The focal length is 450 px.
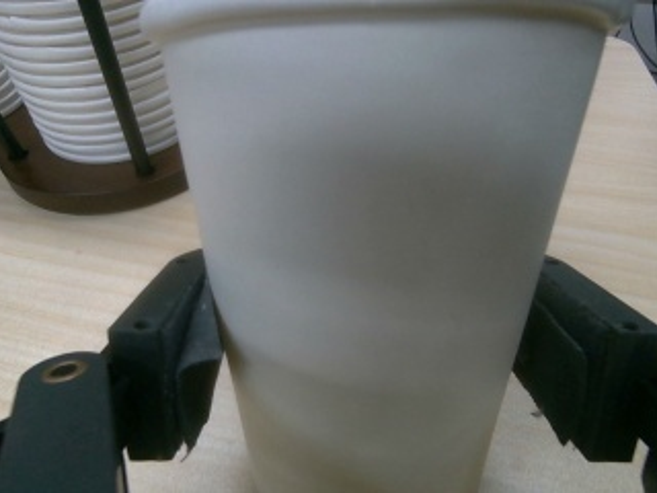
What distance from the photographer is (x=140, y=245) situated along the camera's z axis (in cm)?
17.1

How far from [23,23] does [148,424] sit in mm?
156

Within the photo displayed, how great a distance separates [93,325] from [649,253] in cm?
19.4

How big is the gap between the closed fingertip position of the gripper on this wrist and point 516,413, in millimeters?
59

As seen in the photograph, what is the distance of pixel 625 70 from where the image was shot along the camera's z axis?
262mm

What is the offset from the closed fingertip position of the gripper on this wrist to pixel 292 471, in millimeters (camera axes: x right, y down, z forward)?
(-13, 32, -36)

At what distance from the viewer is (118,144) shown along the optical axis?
0.612 feet

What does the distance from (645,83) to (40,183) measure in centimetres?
31.2

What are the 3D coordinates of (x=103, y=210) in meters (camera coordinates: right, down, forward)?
(-0.094, -0.015, 0.184)

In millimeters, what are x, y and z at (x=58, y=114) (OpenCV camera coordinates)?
(-109, -53, 177)

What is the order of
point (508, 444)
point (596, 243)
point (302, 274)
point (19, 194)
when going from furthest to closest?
point (19, 194) → point (596, 243) → point (508, 444) → point (302, 274)

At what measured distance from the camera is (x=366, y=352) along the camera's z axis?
61 mm

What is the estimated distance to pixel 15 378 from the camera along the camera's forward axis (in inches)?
5.21

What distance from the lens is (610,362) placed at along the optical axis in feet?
0.211

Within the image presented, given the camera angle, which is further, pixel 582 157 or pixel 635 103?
pixel 635 103

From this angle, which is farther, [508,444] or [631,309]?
[508,444]

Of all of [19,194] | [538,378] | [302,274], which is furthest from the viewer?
[19,194]

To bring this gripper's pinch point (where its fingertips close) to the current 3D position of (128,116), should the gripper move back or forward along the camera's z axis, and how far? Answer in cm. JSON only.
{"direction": "forward", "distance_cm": 5.7}

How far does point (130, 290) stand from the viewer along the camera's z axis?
155mm

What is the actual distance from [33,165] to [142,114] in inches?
2.26

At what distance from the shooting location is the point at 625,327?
6.5 cm

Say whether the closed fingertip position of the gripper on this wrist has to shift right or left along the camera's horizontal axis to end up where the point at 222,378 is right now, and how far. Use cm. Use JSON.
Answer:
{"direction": "left", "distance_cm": 3.6}

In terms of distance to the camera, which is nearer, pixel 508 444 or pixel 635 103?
pixel 508 444

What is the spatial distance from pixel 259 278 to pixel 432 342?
25 mm

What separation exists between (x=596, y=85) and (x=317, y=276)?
0.263 m

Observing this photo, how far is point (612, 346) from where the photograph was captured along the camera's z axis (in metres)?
0.064

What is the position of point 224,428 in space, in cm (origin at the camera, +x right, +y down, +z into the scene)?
(-2.8, 4.9, 12.0)
